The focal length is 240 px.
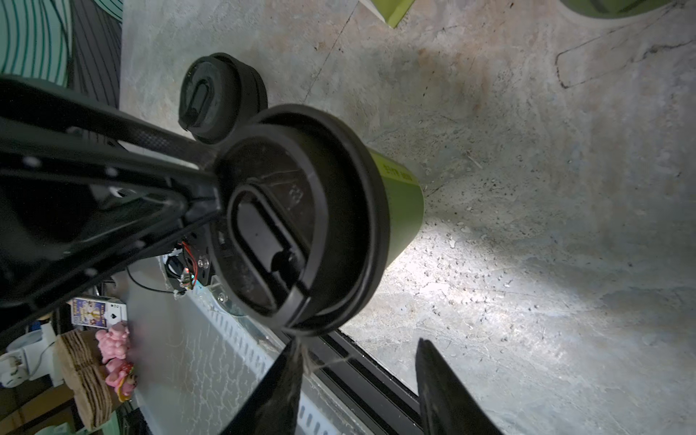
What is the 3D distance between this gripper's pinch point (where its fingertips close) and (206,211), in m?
0.079

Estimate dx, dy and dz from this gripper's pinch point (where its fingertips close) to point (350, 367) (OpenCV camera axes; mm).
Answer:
(-4, 83, 134)

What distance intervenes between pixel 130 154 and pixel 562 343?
0.230 meters

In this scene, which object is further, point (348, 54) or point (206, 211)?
point (348, 54)

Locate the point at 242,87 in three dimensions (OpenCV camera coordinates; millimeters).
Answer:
(-110, -116, 238)

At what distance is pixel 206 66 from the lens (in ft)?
0.785

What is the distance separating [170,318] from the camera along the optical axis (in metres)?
0.404

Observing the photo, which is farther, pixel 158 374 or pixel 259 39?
pixel 158 374

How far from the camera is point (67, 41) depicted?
1.285 feet

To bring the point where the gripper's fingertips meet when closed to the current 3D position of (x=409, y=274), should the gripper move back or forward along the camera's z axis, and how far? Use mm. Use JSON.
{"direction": "forward", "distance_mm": 99}

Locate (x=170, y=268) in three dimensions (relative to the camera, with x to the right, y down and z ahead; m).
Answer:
(-0.269, 0.073, 0.356)

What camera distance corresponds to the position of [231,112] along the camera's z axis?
0.778ft

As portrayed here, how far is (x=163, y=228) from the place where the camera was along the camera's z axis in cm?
9.2

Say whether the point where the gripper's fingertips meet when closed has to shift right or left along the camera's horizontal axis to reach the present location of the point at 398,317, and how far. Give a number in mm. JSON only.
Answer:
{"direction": "right", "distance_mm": 36}

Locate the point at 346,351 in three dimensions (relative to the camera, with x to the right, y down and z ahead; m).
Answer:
(-0.007, 0.120, 0.230)

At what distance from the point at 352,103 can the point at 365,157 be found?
5.54 inches

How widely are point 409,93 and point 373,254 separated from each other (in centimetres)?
14.4

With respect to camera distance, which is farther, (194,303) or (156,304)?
(156,304)

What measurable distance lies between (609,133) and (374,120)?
0.142 metres

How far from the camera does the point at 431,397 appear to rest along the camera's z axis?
77 millimetres

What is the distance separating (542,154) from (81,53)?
66.1 cm

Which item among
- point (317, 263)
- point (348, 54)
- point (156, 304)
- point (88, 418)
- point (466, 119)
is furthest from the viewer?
point (88, 418)

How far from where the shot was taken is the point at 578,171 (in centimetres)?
13.9

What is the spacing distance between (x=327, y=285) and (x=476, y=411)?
5.2 centimetres

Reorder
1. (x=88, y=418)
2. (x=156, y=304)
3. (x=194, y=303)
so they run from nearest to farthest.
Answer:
(x=194, y=303)
(x=156, y=304)
(x=88, y=418)

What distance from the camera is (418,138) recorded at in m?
0.183

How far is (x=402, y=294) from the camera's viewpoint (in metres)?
0.199
